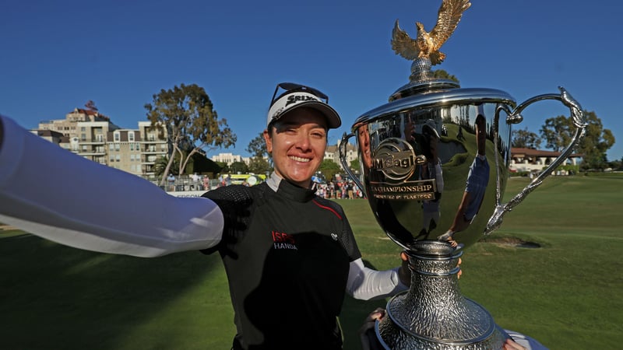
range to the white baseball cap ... 90.7 centimeters
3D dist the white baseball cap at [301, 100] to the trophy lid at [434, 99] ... 33.1 centimeters
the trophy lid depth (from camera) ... 75.5 centimeters
